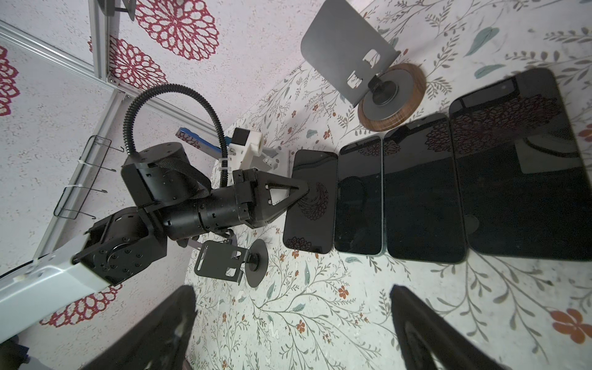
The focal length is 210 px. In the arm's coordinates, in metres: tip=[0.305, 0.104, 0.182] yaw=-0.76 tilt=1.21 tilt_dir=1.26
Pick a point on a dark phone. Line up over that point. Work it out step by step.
Dark phone: pixel (358, 206)
Going straight down, the gripper lands at: (428, 302)
Gap right in the image ≈ -0.050 m
Gap up in the image ≈ 0.106 m
Image right, in the arm's axes = (cos(yaw), sin(yaw)) = (cos(-0.76), sin(-0.76)) = (0.725, -0.689)
Image up, in the arm's axes = (-sin(yaw), cos(yaw)) = (0.689, 0.725)
Move = gap right × image right + gap up × image up = -0.050 × (0.725, -0.689) + 0.106 × (0.689, 0.725) = (0.037, 0.111) m
New position = tip + move = (0.305, 0.104) + (0.037, 0.111) = (0.342, 0.215) m
Length of the move = √(0.037² + 0.111²) = 0.117 m
Lined up before the move (within 0.02 m)? 0.117 ≥ 0.02, so no
